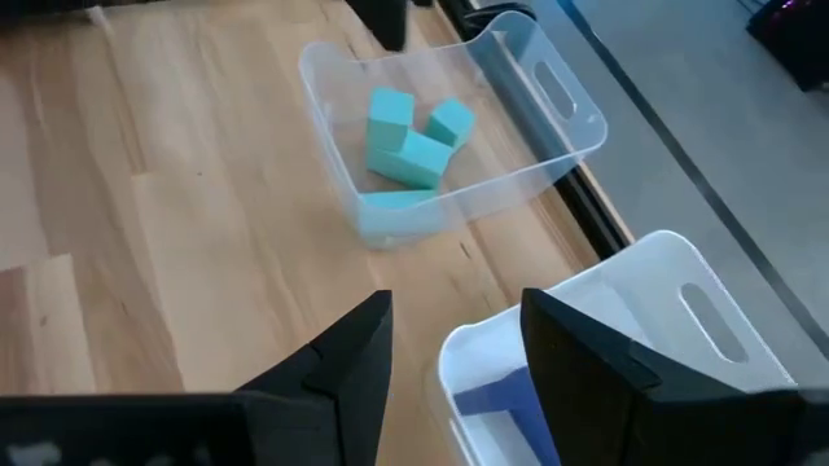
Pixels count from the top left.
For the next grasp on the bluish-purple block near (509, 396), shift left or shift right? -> right
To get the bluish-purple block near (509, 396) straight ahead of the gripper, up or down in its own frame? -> down
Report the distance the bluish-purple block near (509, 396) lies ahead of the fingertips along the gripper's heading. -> 12.8 cm
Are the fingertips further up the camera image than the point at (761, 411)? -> yes
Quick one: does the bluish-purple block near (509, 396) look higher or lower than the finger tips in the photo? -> lower
